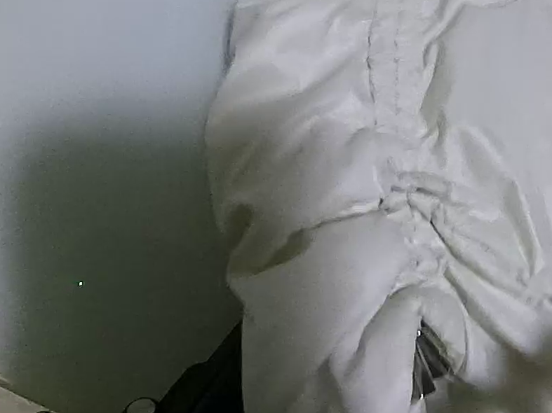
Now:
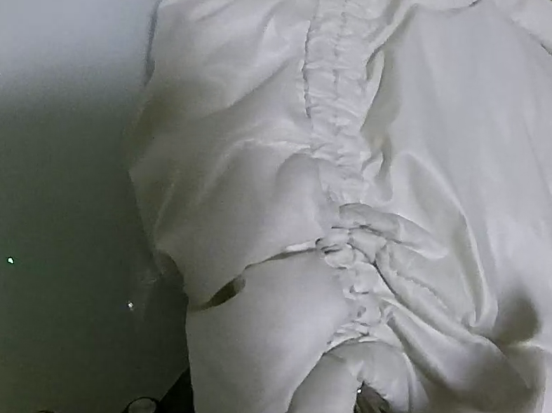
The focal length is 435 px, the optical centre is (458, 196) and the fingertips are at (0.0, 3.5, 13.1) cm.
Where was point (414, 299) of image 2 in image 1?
[467, 253]
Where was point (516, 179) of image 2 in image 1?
out of view
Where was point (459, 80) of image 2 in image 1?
[508, 65]
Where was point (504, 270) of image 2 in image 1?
out of view
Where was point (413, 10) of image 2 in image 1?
[462, 7]
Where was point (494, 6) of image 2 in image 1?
out of view
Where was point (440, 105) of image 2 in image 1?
[491, 87]
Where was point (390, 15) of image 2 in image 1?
[441, 13]
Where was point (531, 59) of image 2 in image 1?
out of view
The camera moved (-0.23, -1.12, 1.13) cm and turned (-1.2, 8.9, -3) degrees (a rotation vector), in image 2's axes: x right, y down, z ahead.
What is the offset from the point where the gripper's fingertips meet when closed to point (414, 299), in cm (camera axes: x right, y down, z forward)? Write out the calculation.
In image 1: (467, 253)
Lens distortion: small
Without the rotation = (467, 253) rotated by (1.2, -8.9, 3) degrees = (396, 243)
Disparity in y = 243 − 299 = -56 px
Pixels from centre = 243 − 196 = 47 px
Depth = (focal length × move down − pixels from centre × move ahead) / disparity = (435 × (-1.12) − 47 × 1.13) / (-56) = (-487.2 − 53.11) / (-56) = -540.31 / (-56) = 9.6 cm
Right of the camera = (x − centre x) × depth / focal length = (414 − 458) × 9.6 / 435 = -1.0 cm
Down from the camera = (y − centre y) × depth / focal length = (299 − 196) × 9.6 / 435 = 2.3 cm
From the fingertips = (right, down, depth) − fingertips = (-1.0, 2.3, 9.6) − (0.0, 3.5, 13.1) = (-1.0, -1.2, -3.5) cm
Would closing now pinch that exact spot? no
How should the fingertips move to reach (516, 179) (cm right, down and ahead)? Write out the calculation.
In image 1: out of view, so can't triangulate
Depth by eye ≈ 13.8 cm
Right of the camera = (x − centre x) × depth / focal length = (516 − 458) × 13.8 / 435 = 1.8 cm
Down from the camera = (y − centre y) × depth / focal length = (179 − 196) × 13.8 / 435 = -0.5 cm
From the fingertips = (right, down, depth) − fingertips = (1.8, -0.5, 13.8) − (0.0, 3.5, 13.1) = (1.8, -4.0, 0.7) cm
Would closing now pinch that exact spot? no
